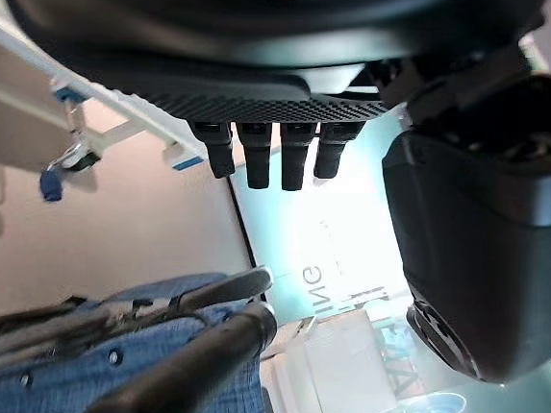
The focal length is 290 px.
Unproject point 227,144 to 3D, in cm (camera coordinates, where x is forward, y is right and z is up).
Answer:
(14.2, -2.3, 3.0)

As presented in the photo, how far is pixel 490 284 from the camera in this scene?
5.8 cm

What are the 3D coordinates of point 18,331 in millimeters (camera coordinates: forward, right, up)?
(366, -321, -157)

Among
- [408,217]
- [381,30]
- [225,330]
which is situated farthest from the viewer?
[225,330]

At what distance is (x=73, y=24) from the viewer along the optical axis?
0.160 ft

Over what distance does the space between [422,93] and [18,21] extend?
7.0cm

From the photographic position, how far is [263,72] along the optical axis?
2.31 inches

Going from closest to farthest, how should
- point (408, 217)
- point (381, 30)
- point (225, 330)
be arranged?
point (381, 30) → point (408, 217) → point (225, 330)

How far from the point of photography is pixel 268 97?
68mm

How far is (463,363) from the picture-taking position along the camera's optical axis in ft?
0.239

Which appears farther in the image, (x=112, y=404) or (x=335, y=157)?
(x=335, y=157)

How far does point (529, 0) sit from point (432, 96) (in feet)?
0.058

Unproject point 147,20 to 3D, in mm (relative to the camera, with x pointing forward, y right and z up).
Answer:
(49, -21, 30)

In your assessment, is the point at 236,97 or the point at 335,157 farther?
the point at 335,157

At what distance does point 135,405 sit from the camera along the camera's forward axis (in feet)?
0.250

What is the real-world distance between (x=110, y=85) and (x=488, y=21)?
7.0 centimetres

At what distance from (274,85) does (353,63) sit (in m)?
0.016

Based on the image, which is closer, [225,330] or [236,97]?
[236,97]

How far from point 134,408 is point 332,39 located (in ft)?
0.319

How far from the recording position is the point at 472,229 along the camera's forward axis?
55 millimetres

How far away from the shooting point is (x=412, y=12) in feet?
0.144

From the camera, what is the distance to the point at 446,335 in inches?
2.92

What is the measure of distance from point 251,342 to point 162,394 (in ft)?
0.228
